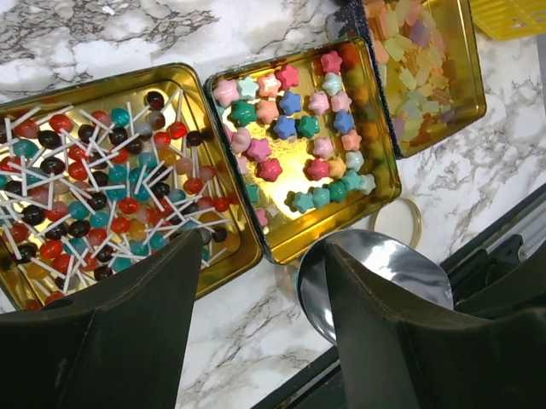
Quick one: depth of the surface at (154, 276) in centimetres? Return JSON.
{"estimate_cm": 10.0}
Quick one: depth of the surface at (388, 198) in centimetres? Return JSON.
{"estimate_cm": 36.1}
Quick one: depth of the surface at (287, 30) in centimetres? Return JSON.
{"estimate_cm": 33.9}
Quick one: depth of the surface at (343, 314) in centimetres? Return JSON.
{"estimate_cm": 10.8}
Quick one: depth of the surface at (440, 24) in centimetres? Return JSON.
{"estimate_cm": 42.2}
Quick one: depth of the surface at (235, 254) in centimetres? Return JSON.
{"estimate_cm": 31.3}
